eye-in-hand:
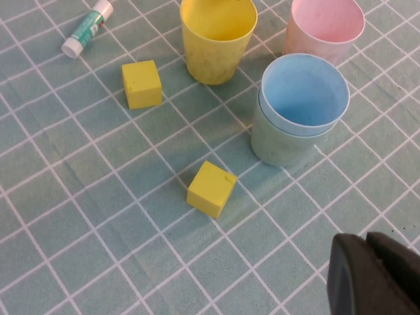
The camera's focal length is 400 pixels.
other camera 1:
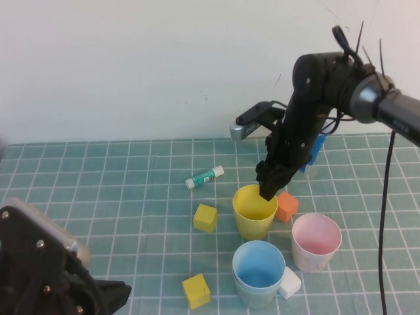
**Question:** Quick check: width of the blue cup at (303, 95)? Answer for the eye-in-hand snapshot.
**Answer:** Approximately 7.7 centimetres.

